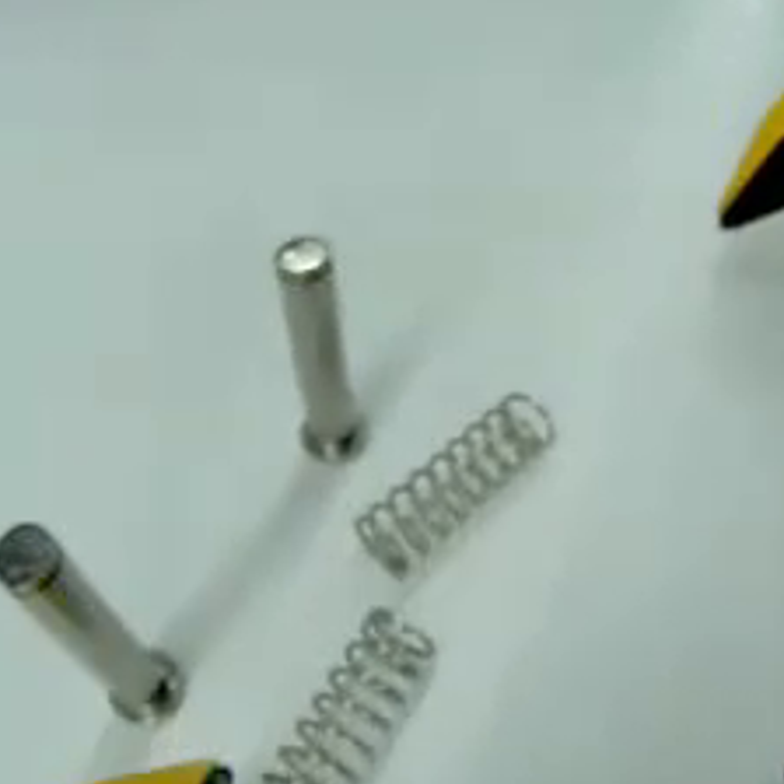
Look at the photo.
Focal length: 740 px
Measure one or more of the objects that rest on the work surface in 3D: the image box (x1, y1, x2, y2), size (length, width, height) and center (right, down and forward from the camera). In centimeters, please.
- metal pin: [276, 238, 364, 462], [1.2, 1.1, 5.7], [-1.5, -0.6, 16.2] cm

